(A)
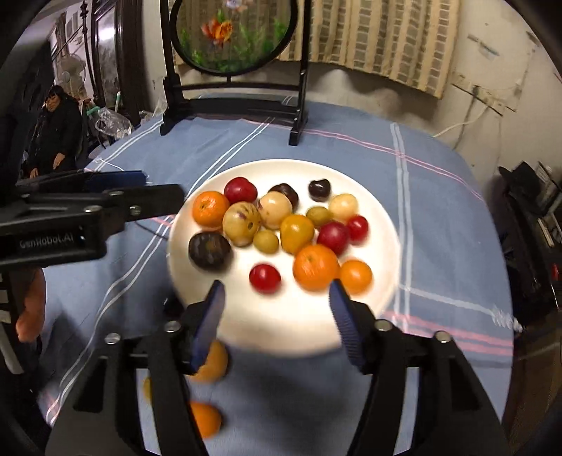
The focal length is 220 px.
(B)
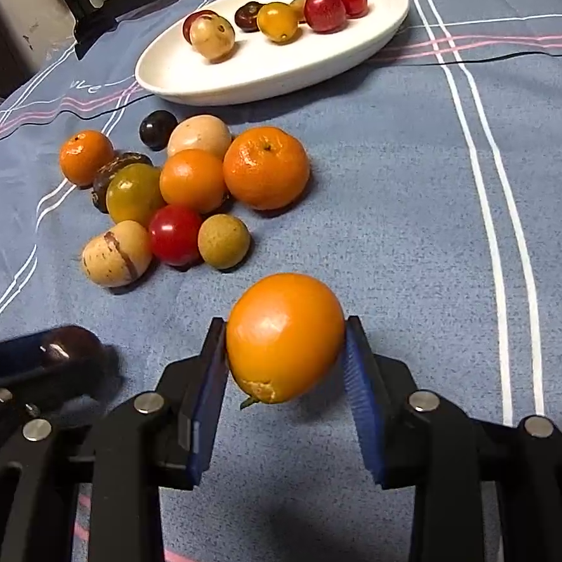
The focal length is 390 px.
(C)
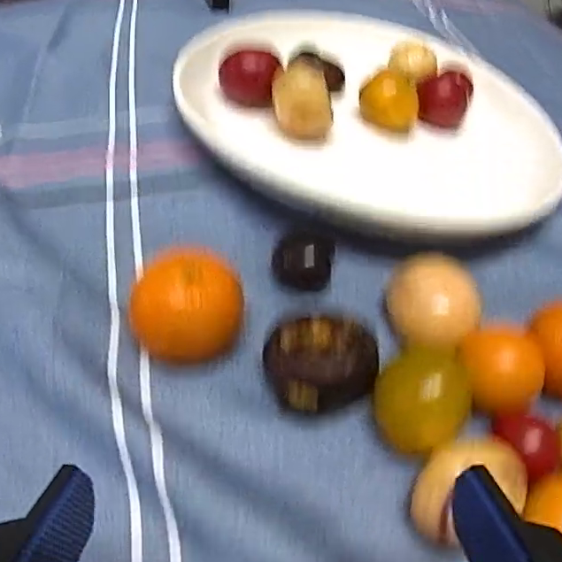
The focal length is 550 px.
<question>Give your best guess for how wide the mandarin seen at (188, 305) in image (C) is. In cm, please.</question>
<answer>4.4</answer>
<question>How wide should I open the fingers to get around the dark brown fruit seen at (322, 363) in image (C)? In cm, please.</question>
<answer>4.5</answer>
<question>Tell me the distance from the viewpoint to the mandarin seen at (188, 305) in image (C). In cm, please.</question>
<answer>20.1</answer>
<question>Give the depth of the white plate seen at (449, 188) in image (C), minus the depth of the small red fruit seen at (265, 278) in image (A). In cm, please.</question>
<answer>12.1</answer>
